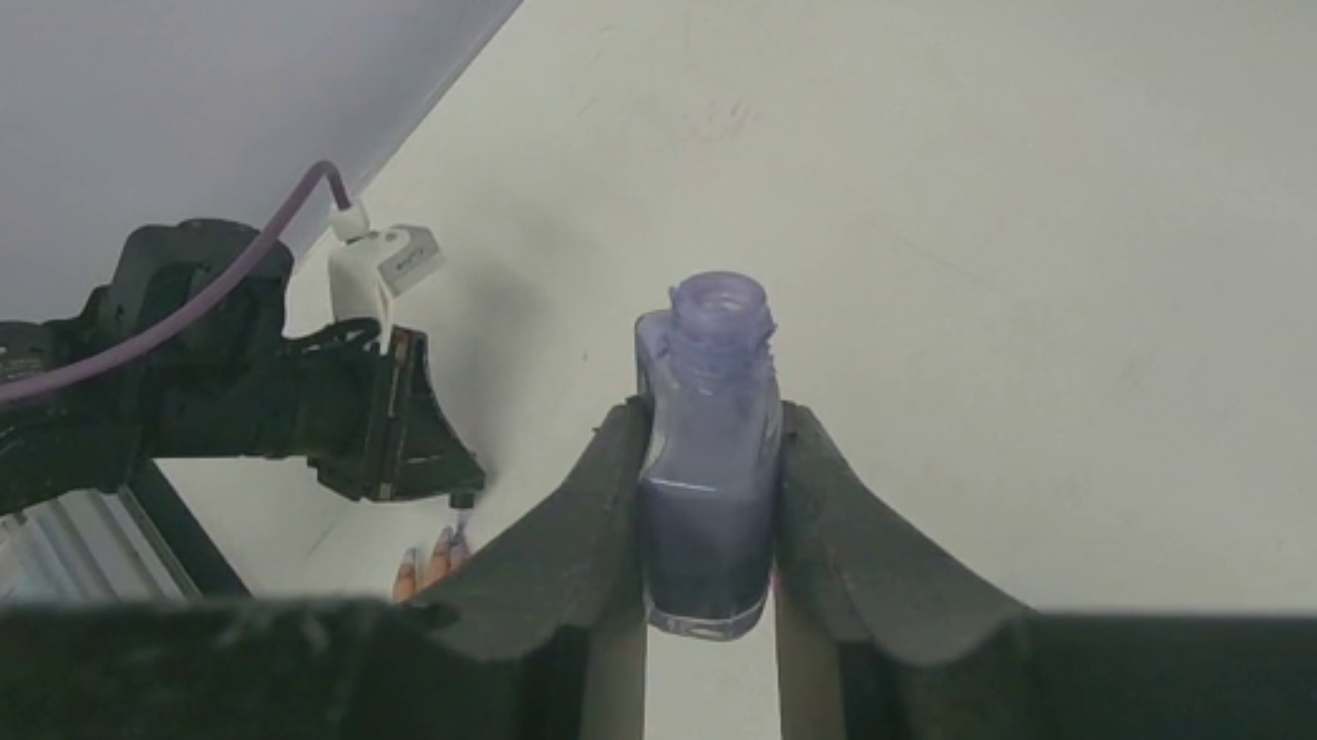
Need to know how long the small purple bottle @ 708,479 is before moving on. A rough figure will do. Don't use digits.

Five centimetres.

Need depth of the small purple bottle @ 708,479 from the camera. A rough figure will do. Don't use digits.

Twelve centimetres.

